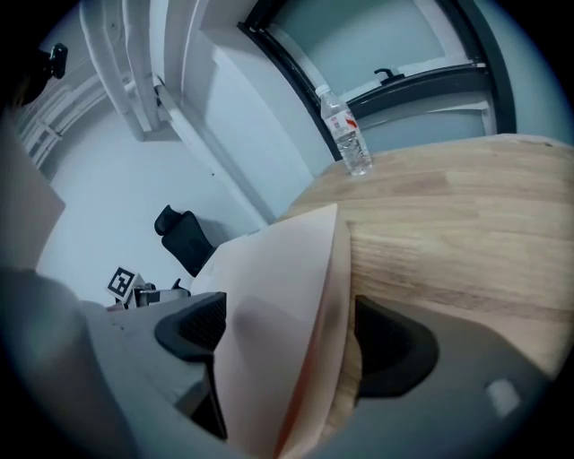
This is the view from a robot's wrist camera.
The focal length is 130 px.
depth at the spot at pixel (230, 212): 154.4 centimetres
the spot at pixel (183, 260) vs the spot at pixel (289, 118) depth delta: 58.5 centimetres
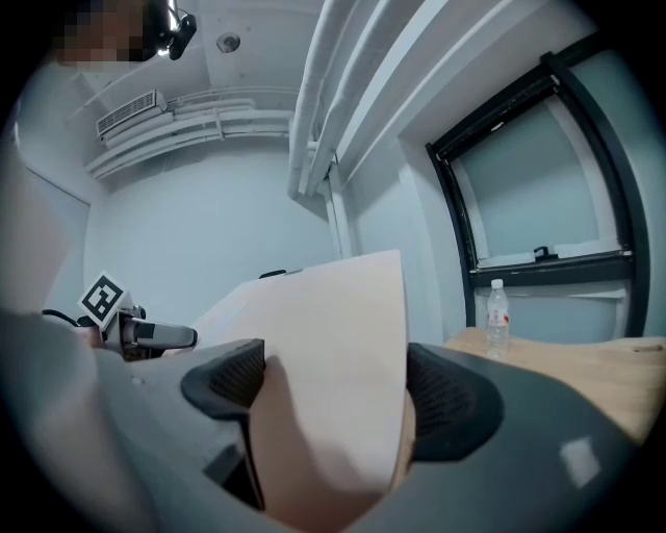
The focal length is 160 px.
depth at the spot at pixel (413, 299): 91.0 centimetres
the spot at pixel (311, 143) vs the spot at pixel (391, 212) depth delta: 27.0 centimetres
